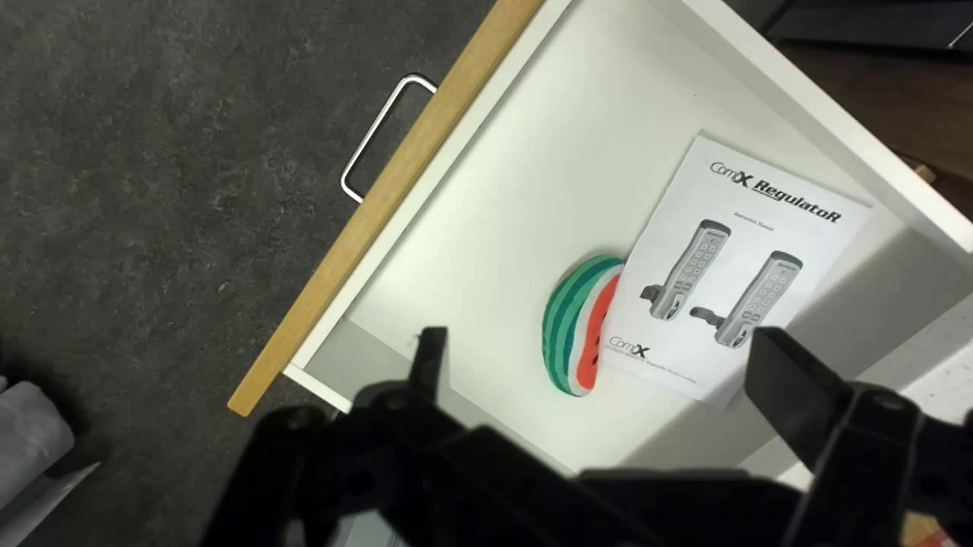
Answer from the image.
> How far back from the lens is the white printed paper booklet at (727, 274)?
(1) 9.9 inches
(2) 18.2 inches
2
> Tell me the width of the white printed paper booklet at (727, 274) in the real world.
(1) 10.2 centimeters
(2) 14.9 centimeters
2
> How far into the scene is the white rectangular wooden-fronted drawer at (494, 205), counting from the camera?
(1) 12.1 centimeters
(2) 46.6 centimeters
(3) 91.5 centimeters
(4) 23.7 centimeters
2
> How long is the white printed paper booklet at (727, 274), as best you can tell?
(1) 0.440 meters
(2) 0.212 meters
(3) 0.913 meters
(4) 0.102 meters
2
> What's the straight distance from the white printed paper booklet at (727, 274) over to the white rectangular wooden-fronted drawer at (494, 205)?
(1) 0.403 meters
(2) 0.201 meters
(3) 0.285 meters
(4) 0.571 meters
2
